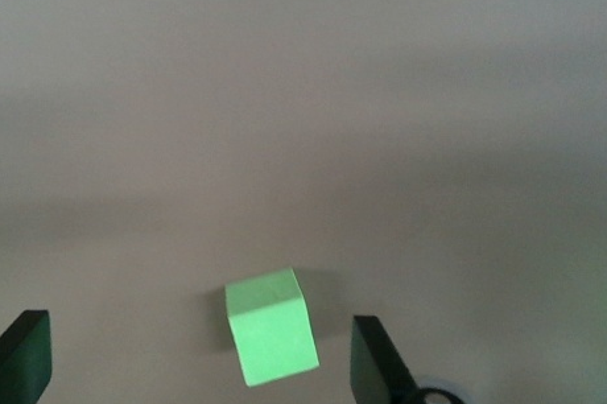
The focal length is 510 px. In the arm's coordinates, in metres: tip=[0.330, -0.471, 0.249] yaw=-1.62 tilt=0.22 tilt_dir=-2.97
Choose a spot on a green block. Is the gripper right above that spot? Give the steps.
Green block: pixel (272, 326)
Going straight down, the gripper lands at: (204, 132)
Offset right in the picture ≈ 0.047 m
Offset up in the picture ≈ -0.140 m
Picture right, in the arm's axes = (cos(yaw), sin(yaw)) = (cos(-1.62), sin(-1.62)) = (-0.049, -0.999)
Picture up, in the arm's axes = (-sin(yaw), cos(yaw)) = (0.999, -0.049)
Move = offset right * picture right + offset up * picture up = 0.047 * (-0.049, -0.999) + (-0.140) * (0.999, -0.049) = (-0.142, -0.040) m
Goal = tip + move = (0.330, -0.471) + (-0.142, -0.040) = (0.188, -0.511) m
Length of the move = sqrt((-0.142)^2 + (-0.040)^2) = 0.148 m
Lined up (within 0.02 m)? 0.148 >= 0.02, so no
